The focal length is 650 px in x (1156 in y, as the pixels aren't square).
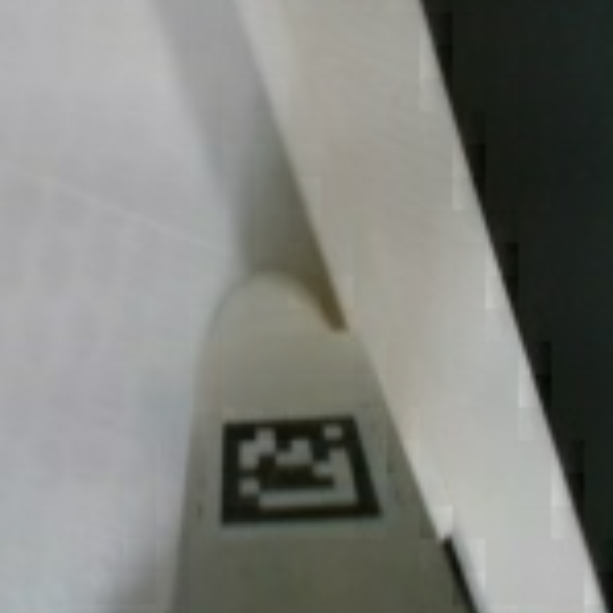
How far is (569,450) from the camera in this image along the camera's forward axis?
0.539 feet

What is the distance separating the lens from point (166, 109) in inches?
5.43

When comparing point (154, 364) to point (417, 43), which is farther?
point (154, 364)

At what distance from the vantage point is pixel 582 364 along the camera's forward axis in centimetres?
16.2

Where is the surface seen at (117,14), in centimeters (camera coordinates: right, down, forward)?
(-3.9, -3.4, 13.4)

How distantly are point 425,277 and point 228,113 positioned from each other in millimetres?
47

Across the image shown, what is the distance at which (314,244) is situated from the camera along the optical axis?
0.15 meters

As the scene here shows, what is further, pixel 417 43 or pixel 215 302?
pixel 215 302

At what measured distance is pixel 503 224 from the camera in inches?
6.08

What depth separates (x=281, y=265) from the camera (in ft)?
0.48

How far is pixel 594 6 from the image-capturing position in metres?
0.15

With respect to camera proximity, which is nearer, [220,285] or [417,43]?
[417,43]

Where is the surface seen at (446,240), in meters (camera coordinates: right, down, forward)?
(0.026, -0.007, 0.124)

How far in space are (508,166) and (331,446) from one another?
0.265 ft

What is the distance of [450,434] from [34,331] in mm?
89

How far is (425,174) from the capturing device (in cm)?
12.2

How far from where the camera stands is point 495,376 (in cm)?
12.8

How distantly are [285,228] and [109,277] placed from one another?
40mm

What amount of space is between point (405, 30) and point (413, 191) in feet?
0.05

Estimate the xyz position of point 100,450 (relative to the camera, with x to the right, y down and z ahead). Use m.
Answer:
(-0.047, 0.019, 0.146)

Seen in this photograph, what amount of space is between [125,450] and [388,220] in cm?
6.8
